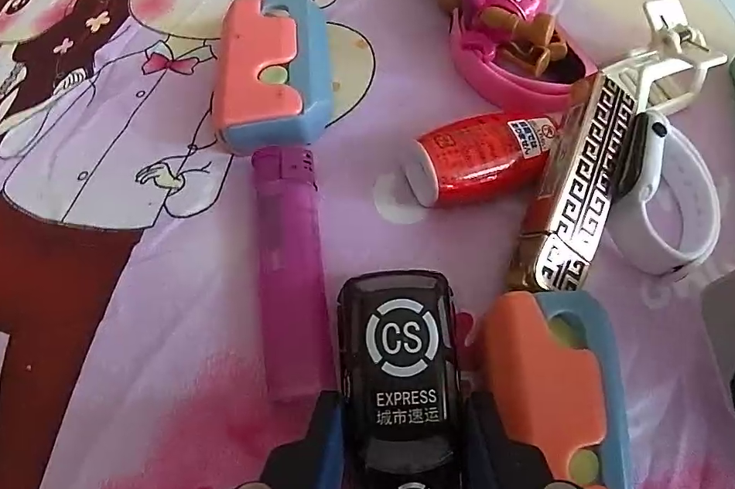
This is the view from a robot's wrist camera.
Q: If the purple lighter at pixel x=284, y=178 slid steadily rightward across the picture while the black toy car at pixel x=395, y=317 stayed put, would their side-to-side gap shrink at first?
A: Yes
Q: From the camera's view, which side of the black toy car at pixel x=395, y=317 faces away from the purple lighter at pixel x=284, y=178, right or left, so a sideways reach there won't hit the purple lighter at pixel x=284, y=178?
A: Right
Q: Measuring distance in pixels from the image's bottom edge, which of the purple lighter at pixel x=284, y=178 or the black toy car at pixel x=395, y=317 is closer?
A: The black toy car
